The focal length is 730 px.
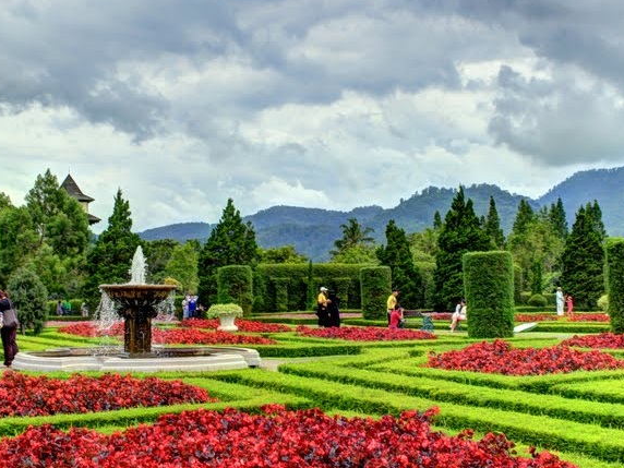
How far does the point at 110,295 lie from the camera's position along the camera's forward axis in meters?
14.1

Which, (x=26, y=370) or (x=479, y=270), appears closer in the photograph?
(x=26, y=370)

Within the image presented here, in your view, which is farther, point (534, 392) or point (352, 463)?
point (534, 392)

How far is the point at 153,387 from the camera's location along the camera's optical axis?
9305mm

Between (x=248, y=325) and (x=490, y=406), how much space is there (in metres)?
15.2

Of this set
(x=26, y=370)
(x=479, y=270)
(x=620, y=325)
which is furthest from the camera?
(x=479, y=270)

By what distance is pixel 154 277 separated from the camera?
194 feet

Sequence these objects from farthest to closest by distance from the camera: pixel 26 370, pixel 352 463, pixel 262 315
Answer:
1. pixel 262 315
2. pixel 26 370
3. pixel 352 463

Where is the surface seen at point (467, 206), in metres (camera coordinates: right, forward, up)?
(8.58, 40.27, 1.50)

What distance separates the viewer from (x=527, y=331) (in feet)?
82.0

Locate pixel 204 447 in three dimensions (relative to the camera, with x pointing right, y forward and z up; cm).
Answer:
(-79, 538, -157)

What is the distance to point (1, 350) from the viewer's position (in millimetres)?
17781

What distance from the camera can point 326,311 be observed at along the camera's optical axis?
2248 cm

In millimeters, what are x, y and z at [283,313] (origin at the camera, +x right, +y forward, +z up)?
(-1635, 41549, -4521)

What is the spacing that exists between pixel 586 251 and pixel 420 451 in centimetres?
3887

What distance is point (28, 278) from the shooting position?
21716mm

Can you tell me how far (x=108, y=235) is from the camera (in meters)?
39.1

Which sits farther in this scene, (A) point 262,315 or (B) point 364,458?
(A) point 262,315

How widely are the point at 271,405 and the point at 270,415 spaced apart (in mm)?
226

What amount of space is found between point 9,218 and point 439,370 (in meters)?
35.6

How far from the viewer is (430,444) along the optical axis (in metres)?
5.32

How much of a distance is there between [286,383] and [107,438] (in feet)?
14.3

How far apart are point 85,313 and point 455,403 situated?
33295 mm
